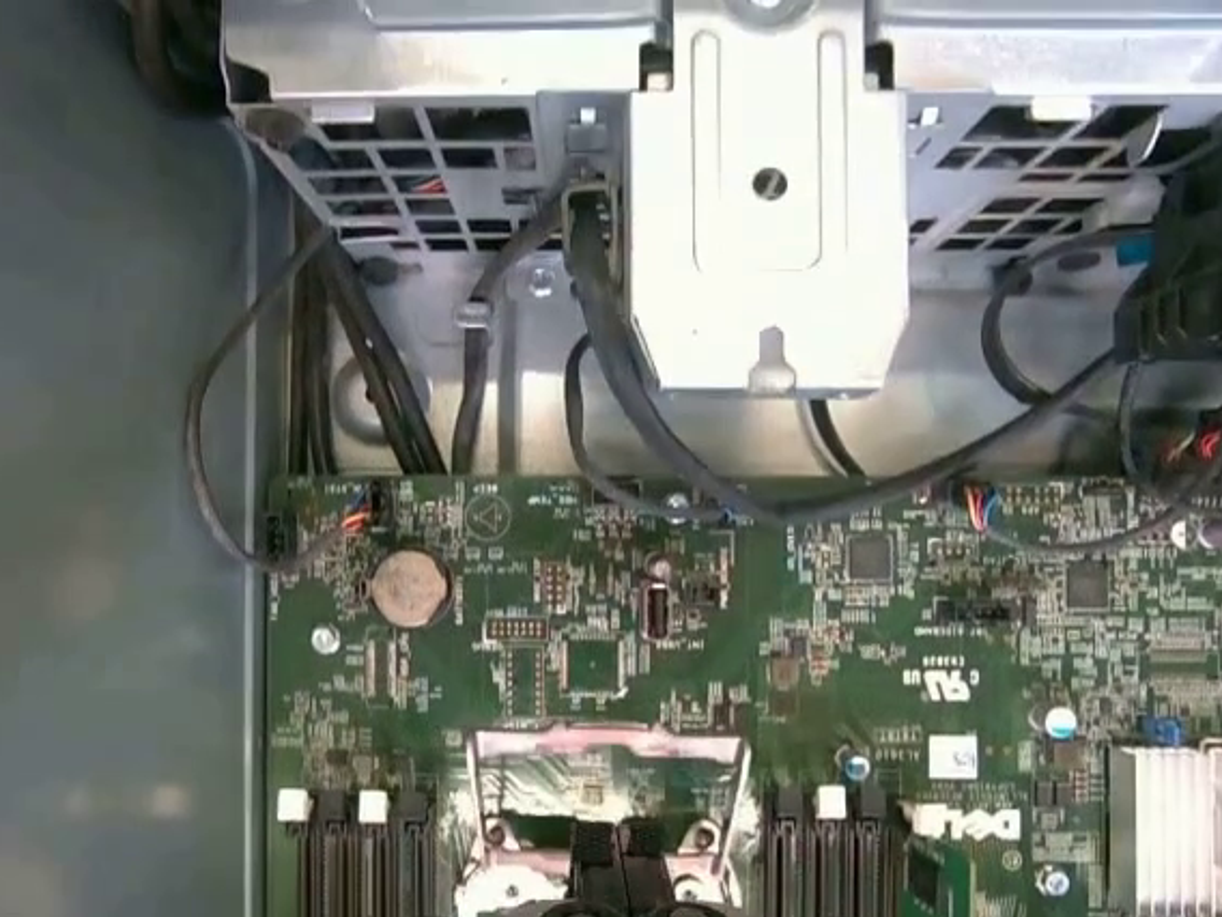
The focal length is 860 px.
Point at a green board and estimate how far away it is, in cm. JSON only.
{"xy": [887, 636], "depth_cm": 22.8}
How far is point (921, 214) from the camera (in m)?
0.208
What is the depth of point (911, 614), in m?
0.228
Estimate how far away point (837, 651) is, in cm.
22.8
